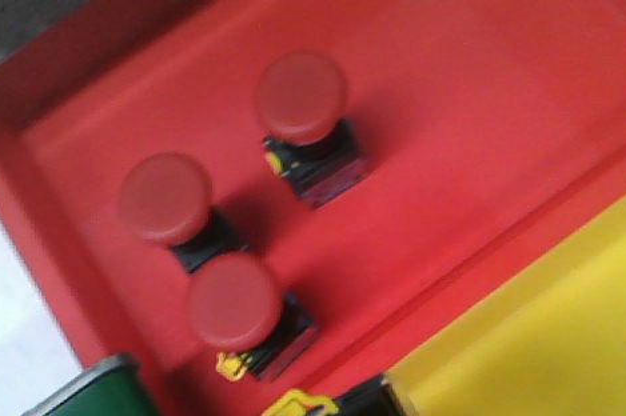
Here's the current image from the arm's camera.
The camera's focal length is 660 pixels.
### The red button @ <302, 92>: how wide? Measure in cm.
around 3.7 cm

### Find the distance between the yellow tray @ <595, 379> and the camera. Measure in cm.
around 29.7 cm

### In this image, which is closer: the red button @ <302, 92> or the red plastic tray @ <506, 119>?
the red button

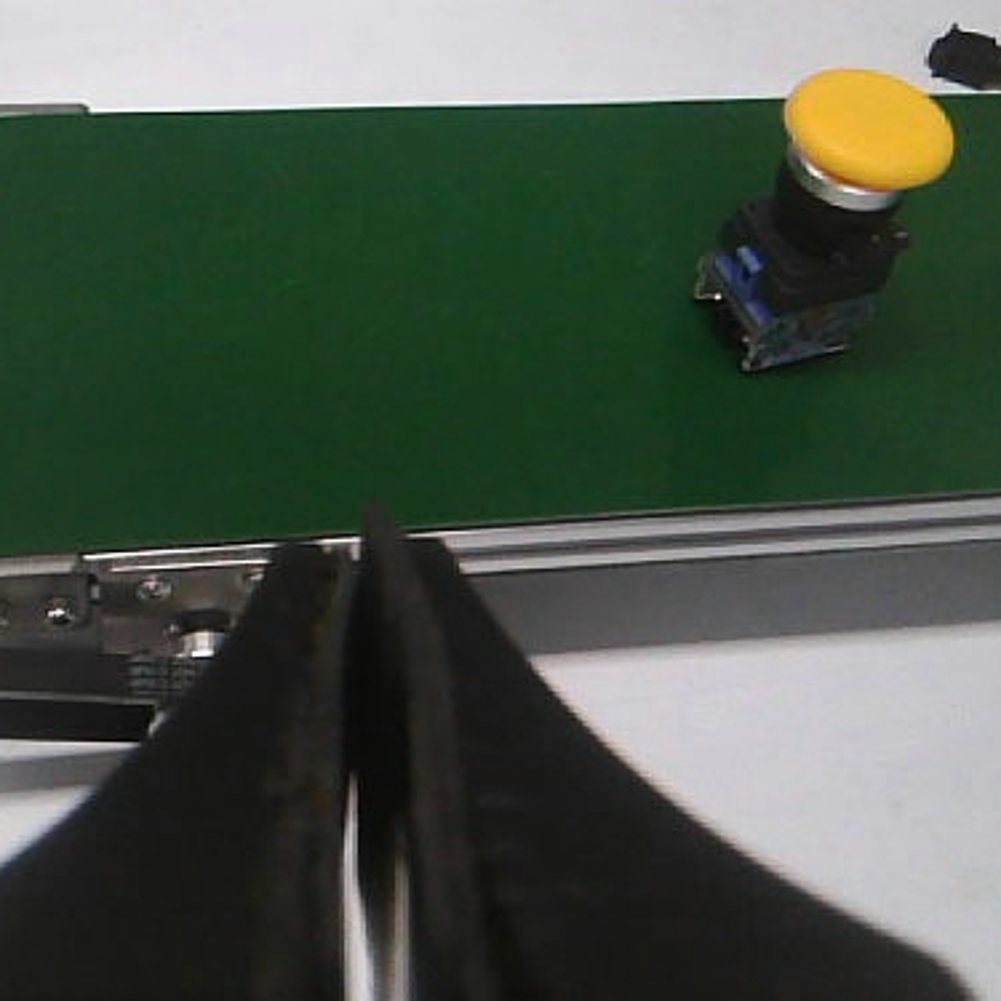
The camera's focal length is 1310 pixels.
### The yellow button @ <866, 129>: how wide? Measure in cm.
around 3.6 cm

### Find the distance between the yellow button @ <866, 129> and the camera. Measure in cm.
around 30.0 cm

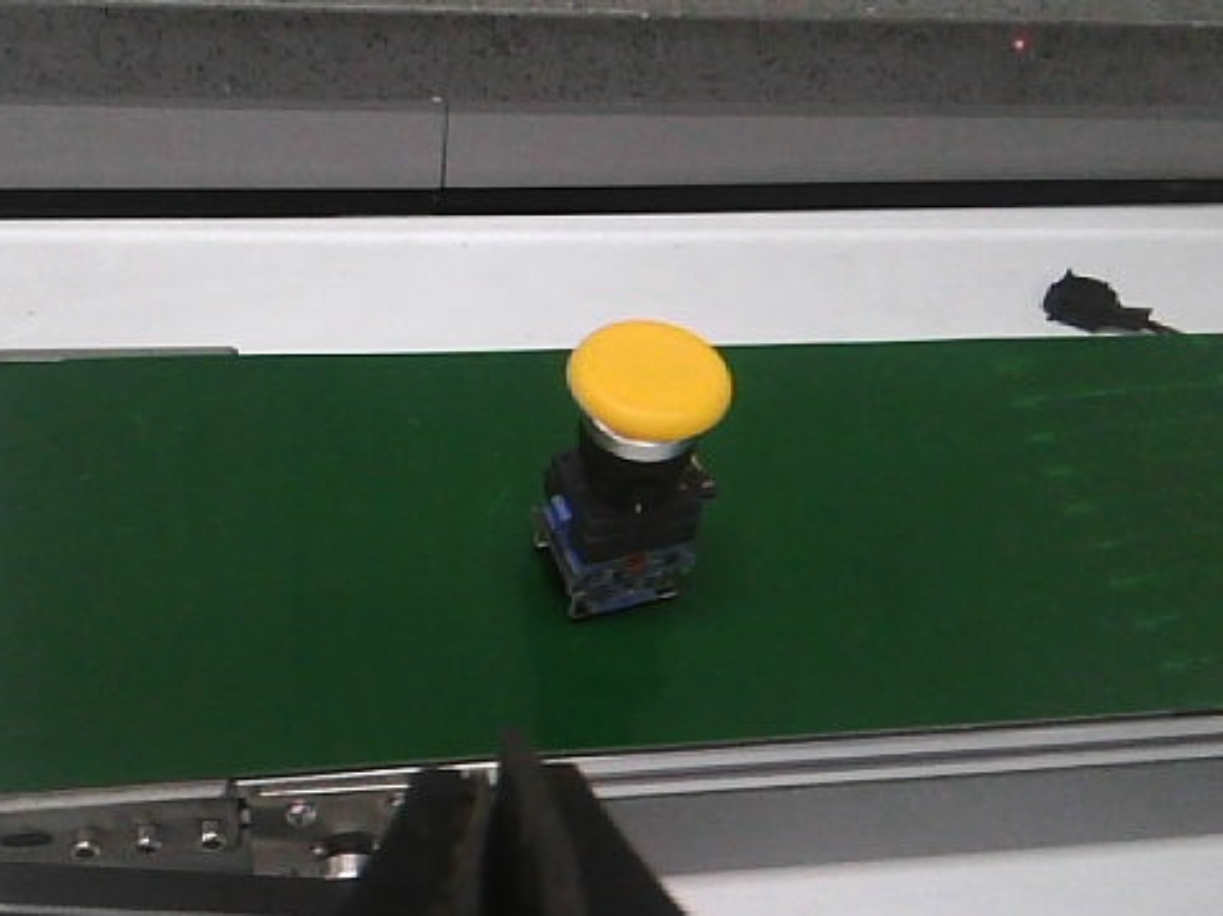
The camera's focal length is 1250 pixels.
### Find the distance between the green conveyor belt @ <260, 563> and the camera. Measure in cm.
around 34.1 cm

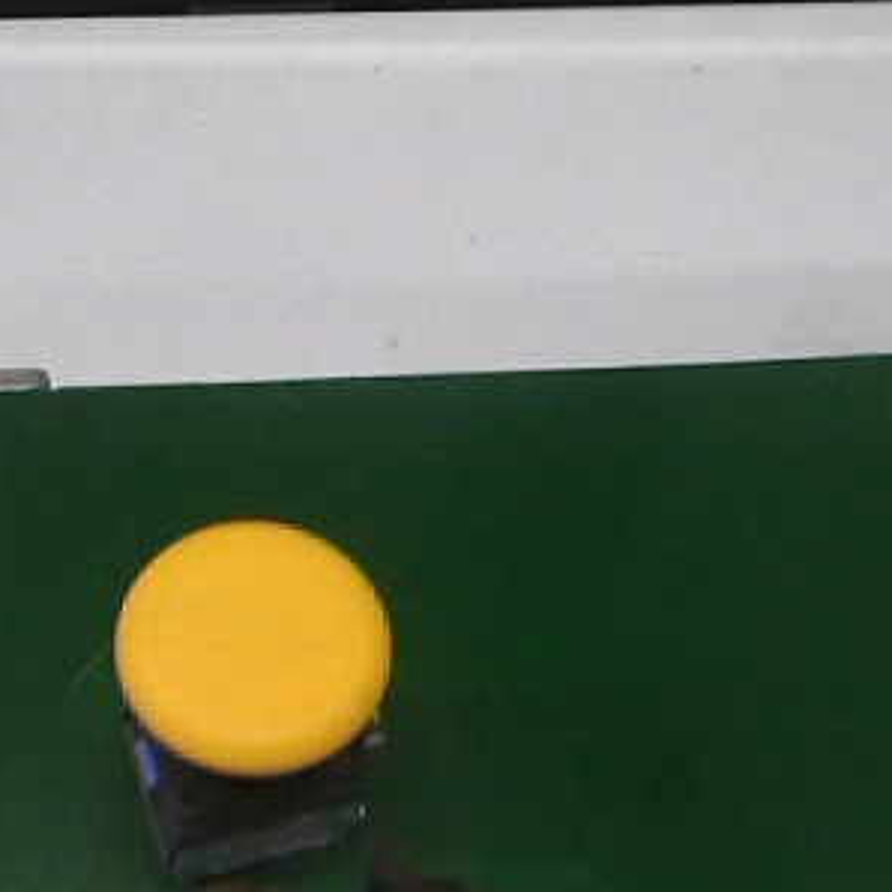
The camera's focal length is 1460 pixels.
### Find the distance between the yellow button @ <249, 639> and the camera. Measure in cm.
around 22.3 cm

